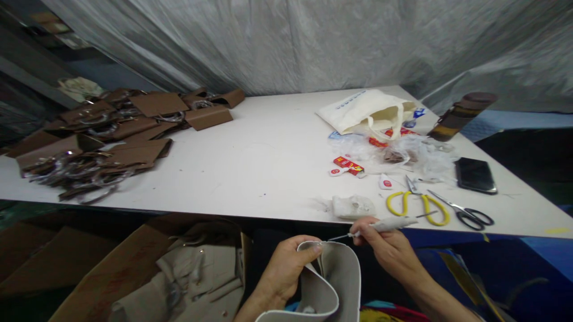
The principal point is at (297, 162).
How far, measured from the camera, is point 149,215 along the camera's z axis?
631mm

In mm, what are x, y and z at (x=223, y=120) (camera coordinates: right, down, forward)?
(-462, -350, 883)

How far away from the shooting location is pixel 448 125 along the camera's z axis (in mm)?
522

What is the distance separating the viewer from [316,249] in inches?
10.37

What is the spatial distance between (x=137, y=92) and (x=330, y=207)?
4.921 feet

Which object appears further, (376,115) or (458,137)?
(376,115)

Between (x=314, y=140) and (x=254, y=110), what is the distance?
628 millimetres

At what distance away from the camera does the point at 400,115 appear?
22.70 inches

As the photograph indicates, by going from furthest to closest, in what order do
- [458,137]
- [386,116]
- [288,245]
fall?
[386,116] > [458,137] > [288,245]

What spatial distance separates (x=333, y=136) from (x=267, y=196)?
1.434 ft

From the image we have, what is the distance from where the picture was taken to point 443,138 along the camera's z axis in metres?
0.567

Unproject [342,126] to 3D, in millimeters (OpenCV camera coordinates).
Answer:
(202, -214, 635)

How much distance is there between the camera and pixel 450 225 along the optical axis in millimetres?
337

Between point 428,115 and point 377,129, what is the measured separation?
0.356 metres

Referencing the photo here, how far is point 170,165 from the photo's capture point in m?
0.627

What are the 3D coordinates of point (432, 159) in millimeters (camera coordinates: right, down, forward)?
(409, -12, 430)

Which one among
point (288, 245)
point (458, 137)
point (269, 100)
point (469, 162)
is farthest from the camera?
point (269, 100)

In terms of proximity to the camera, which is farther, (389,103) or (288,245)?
(389,103)

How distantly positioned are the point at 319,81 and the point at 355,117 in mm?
723

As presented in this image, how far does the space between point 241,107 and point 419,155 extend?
1.137m

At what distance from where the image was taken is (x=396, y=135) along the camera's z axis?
58.5 centimetres

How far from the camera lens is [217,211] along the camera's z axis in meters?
0.445

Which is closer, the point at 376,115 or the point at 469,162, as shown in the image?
the point at 469,162
